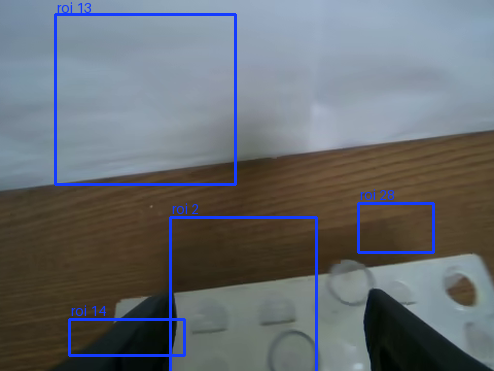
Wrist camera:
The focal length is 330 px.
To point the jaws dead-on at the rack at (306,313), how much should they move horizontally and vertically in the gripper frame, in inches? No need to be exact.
right by 1in, down by 2in

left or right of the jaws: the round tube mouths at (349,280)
right

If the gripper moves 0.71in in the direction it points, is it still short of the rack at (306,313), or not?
yes

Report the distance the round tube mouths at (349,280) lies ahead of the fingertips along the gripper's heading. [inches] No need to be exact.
2in

